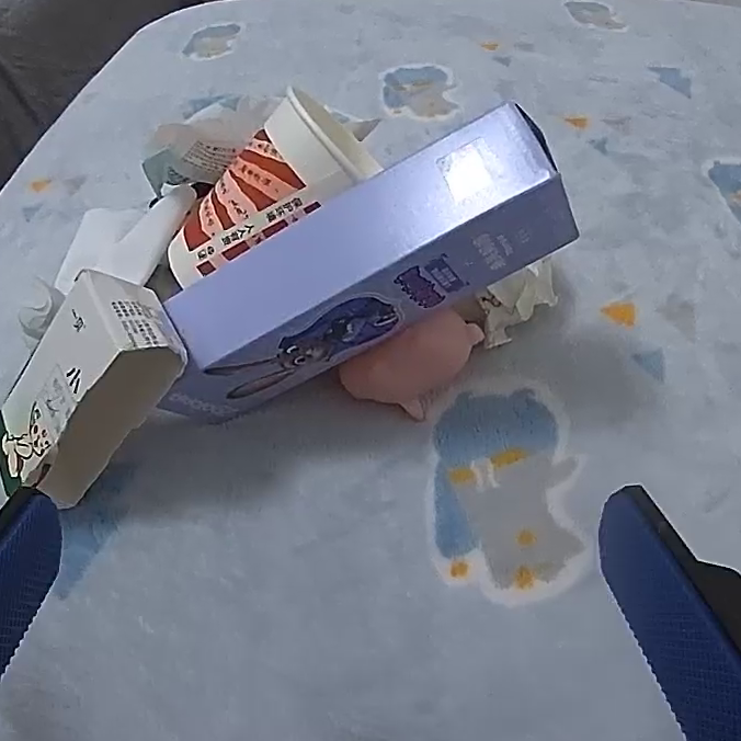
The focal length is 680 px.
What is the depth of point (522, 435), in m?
0.235
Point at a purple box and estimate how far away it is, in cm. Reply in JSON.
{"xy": [476, 207], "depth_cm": 18.3}
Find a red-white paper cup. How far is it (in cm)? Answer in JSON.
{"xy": [299, 158], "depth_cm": 22.8}
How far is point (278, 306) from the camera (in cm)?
20.4
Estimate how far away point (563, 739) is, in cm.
15.7
